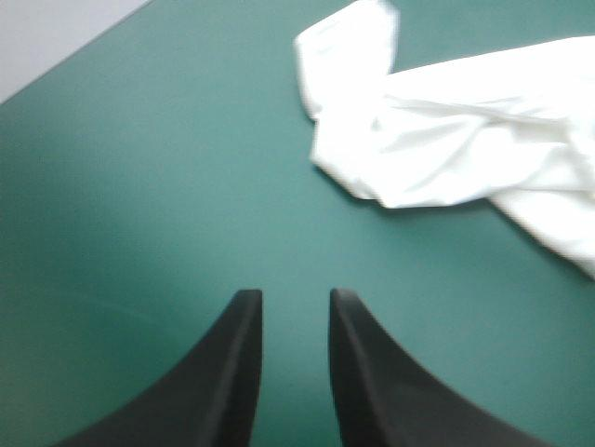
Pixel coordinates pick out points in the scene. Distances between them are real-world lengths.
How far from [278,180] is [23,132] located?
272mm

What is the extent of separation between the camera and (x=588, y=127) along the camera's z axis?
39.6cm

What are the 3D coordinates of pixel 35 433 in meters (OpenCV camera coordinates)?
(-0.198, 0.179, 0.357)

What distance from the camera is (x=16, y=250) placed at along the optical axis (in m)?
0.421

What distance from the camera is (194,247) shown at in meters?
0.403

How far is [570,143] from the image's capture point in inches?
15.60

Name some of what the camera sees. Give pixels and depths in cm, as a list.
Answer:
- T-shirt [446, 148]: 40.2 cm

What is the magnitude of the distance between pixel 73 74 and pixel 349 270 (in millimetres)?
361

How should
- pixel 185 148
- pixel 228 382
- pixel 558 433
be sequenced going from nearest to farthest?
pixel 228 382, pixel 558 433, pixel 185 148

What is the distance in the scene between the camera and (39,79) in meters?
0.501

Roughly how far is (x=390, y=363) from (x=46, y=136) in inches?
18.86

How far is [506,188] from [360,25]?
0.214m

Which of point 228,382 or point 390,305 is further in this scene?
point 390,305

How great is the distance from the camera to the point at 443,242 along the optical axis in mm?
381

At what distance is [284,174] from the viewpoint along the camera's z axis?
422mm

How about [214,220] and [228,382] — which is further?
[214,220]

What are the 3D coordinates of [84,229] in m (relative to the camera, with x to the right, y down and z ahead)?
(-0.191, 0.026, 0.422)

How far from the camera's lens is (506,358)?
0.344 meters
